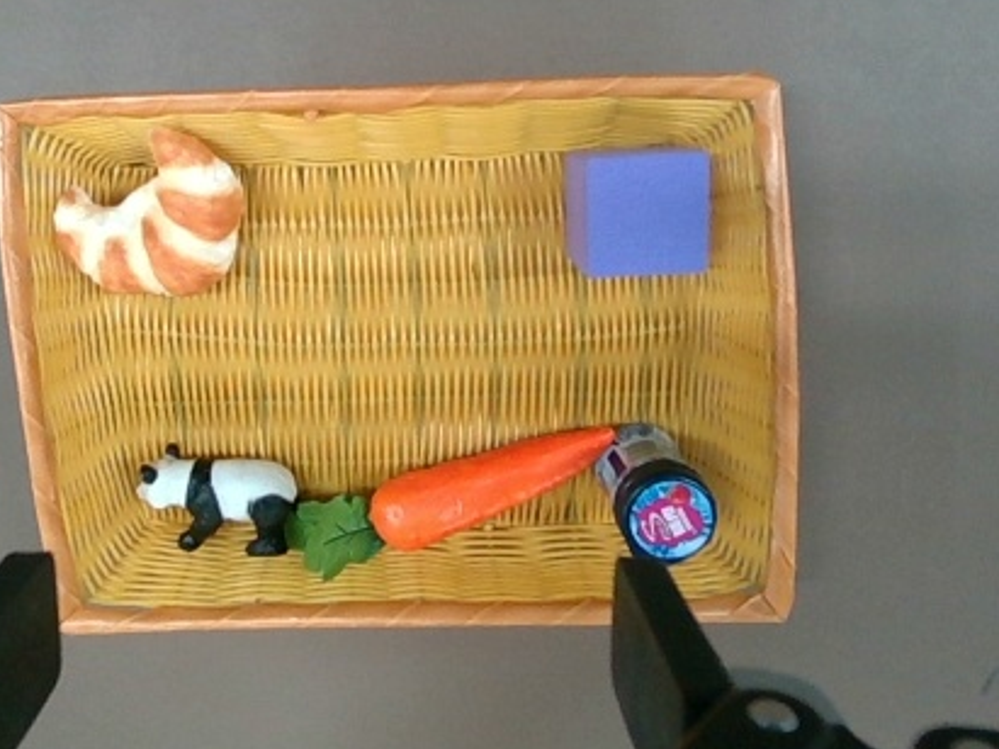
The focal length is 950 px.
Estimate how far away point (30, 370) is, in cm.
49.0
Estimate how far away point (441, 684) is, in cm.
57.2
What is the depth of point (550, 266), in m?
0.533
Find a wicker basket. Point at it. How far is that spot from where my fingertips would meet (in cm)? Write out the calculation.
Where the fingertips would meet: at (335, 612), depth: about 16.4 cm
Wicker basket: at (404, 319), depth: about 54.0 cm
Ahead = object depth - fingertip depth = 54.0 - 16.4 = 37.6 cm
Right of the fingertips: about 1.6 cm
Down from the fingertips: about -2.6 cm
Straight-line distance = sqrt(ahead^2 + right^2 + down^2) = sqrt(37.6^2 + 1.6^2 + (-2.6)^2) = 37.7 cm
